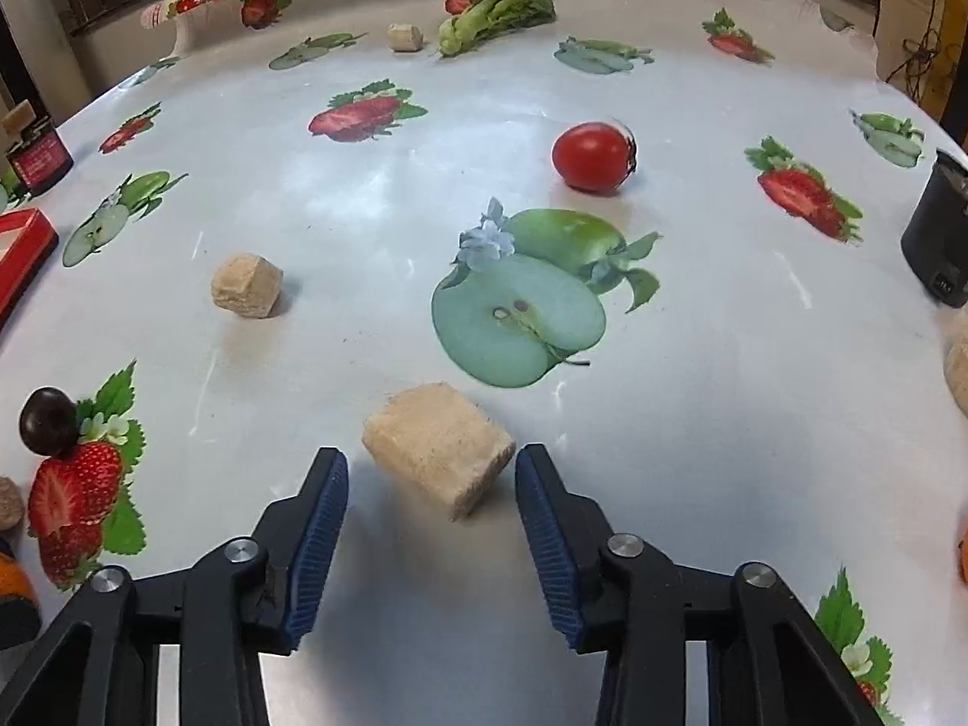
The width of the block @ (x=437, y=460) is 1.3 inches.
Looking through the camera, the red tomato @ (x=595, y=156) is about 7.1 inches away.
